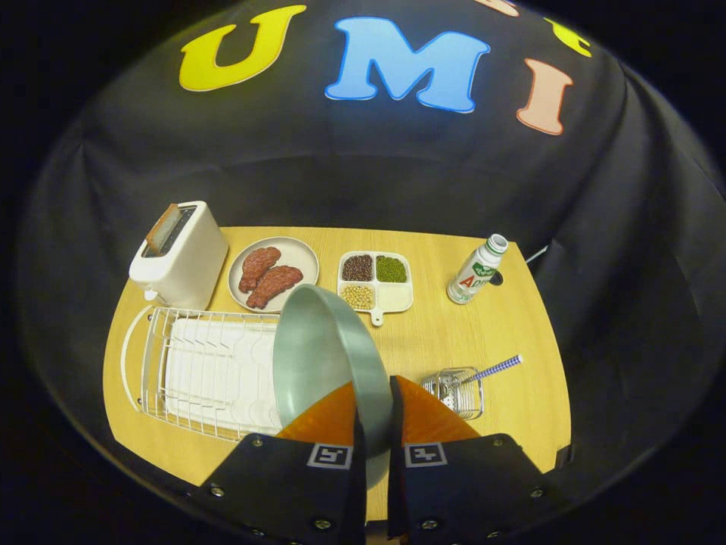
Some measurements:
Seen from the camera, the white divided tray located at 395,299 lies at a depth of 50 centimetres.
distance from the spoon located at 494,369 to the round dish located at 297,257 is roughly 47 centimetres
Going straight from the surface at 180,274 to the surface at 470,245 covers 71 centimetres.
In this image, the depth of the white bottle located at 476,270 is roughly 42 centimetres.
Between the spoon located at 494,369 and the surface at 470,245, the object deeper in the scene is the surface at 470,245.
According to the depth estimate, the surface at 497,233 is 78 centimetres from the camera.
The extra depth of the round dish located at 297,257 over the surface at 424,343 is 11 centimetres.
